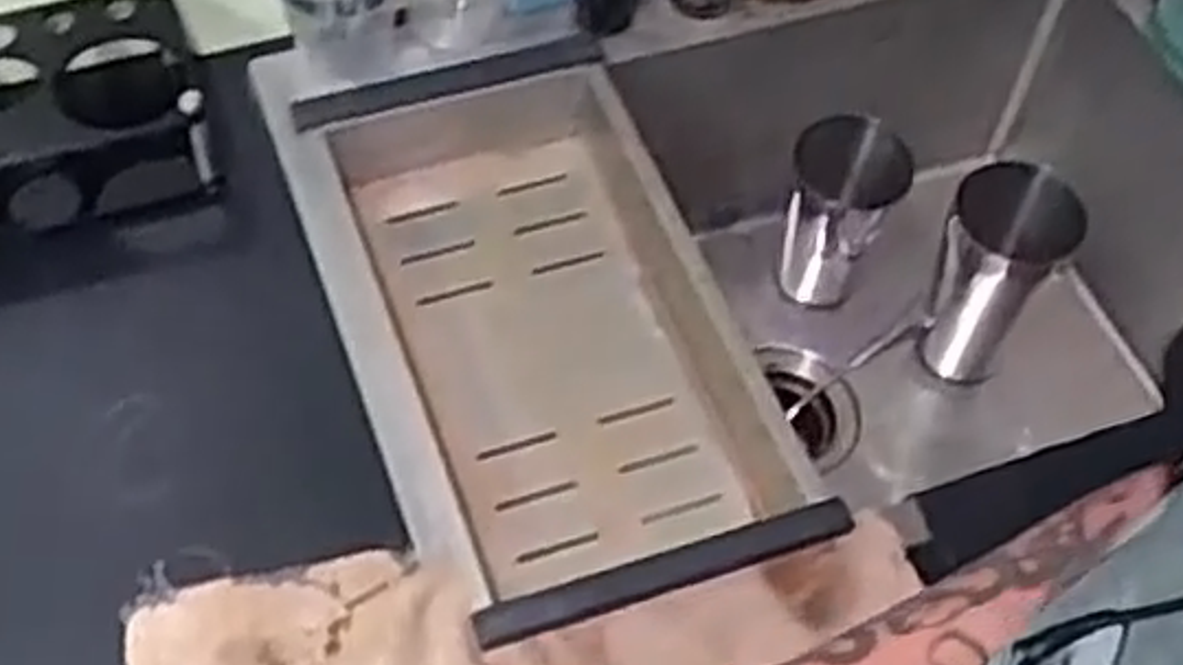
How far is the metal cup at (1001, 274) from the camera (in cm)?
102.7
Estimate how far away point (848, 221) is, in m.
1.036
